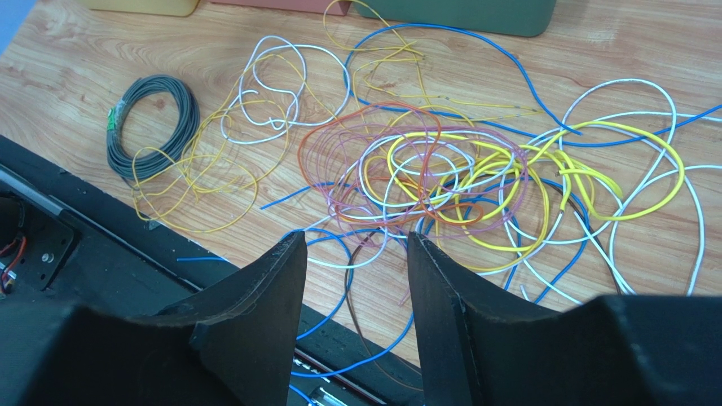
Input: I need to know if point <277, 128> is closer than 50 centimeters to the camera. Answer yes or no.
Output: yes
Input: How far off is point <61, 292> from whoever took this picture? (in cm) A rough figure will do.
Output: roughly 37 centimeters
Input: Distance of point <544, 283> from the lens? (in cm) A rough figure will do.
Output: roughly 24 centimeters
Input: What distance separates point <312, 321> from the camera? (in cm) A rough figure will do.
Output: roughly 29 centimeters
Input: Could you estimate how far point <117, 133> is from the camera? (in cm) A rough figure will do.
Output: roughly 41 centimeters
